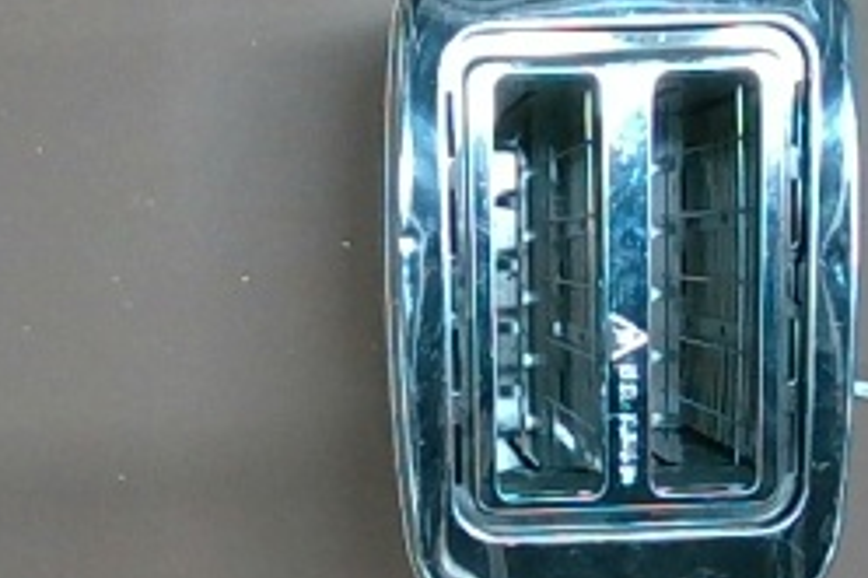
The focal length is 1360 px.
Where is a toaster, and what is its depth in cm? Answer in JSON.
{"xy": [628, 310], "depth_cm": 45.4}
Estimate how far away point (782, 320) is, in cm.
45.5
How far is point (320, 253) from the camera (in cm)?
62.0
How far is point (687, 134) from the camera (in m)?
0.495
